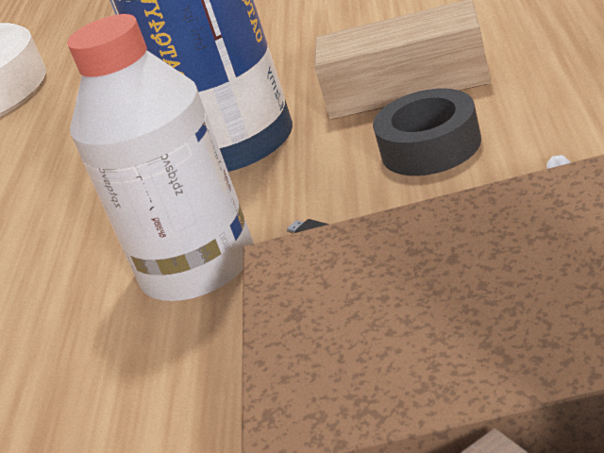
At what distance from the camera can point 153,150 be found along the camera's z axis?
0.44 m

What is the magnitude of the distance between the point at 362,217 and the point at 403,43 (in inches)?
5.92

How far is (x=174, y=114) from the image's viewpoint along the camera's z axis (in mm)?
441

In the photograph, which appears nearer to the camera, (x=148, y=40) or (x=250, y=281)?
(x=250, y=281)

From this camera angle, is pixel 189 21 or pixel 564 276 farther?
pixel 189 21

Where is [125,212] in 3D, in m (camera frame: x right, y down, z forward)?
(-0.076, -0.006, 0.459)

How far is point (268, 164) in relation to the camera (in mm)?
562

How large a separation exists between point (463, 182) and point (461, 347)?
153 mm

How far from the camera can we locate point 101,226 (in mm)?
556

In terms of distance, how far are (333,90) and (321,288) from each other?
0.19 meters

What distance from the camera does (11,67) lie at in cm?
70.8

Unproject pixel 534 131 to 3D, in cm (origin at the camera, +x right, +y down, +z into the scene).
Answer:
(11.2, -4.6, 51.7)

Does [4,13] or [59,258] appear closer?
[59,258]

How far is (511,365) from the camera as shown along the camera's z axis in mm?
346

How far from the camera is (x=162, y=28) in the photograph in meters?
0.52

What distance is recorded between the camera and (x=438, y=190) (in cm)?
49.8

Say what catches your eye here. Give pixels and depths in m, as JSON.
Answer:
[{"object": "block", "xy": [400, 58], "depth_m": 0.560}, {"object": "bottle", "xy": [155, 163], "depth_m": 0.443}]

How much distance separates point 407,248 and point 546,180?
64 mm
